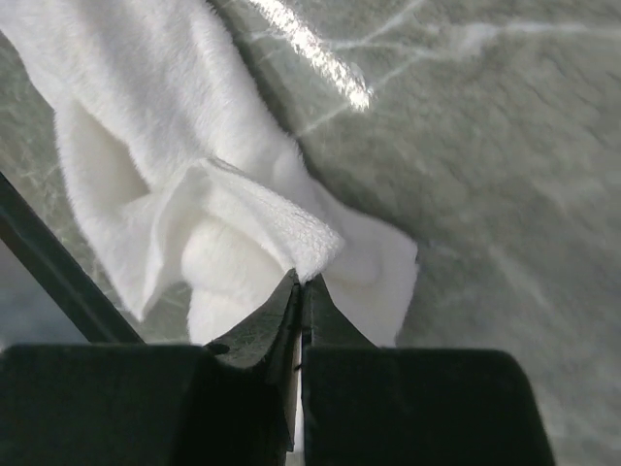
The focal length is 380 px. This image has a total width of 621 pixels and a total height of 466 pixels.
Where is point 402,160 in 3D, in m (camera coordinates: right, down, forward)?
(0.044, -0.037, 0.198)

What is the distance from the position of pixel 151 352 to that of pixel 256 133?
0.193 m

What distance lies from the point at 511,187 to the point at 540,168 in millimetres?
15

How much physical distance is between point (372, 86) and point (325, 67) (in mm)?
28

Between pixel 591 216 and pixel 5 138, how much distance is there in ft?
1.731

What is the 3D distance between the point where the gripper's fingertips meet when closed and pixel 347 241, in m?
0.066

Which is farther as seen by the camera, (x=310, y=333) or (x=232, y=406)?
(x=310, y=333)

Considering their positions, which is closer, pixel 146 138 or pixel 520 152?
pixel 520 152

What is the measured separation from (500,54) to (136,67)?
0.629 feet

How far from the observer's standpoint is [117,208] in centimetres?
23.7

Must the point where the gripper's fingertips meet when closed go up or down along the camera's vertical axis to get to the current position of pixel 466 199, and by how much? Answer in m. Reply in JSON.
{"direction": "up", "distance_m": 0.034}

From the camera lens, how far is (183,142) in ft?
0.737

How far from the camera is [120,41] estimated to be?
8.47 inches

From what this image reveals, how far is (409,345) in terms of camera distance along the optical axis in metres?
0.244

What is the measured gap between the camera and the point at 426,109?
0.597ft

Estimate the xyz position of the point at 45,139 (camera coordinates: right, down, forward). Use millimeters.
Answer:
(-267, -90, 368)

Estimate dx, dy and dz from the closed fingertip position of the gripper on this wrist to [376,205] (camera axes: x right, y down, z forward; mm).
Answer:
(38, -33, 67)

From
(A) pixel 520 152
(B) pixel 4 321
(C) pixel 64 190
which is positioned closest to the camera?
(A) pixel 520 152

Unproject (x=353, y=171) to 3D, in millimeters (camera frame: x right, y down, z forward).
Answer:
(20, -34, 215)

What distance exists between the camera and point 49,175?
0.391m

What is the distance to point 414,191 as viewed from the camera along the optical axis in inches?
7.94

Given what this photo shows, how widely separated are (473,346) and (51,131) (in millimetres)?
401

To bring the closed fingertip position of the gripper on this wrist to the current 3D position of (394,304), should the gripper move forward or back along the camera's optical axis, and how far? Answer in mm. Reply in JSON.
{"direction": "forward", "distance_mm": 60}

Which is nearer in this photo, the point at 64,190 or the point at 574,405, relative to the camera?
the point at 574,405

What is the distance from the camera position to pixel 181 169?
22.6 centimetres

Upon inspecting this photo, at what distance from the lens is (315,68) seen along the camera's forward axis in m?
0.201

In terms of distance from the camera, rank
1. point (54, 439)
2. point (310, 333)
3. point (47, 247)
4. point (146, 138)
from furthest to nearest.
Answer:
1. point (47, 247)
2. point (146, 138)
3. point (310, 333)
4. point (54, 439)
